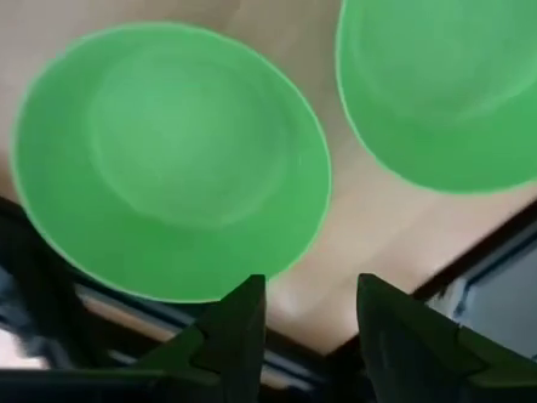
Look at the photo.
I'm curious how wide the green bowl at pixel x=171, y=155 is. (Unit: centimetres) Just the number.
13.1
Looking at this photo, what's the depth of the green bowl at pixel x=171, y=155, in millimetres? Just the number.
196
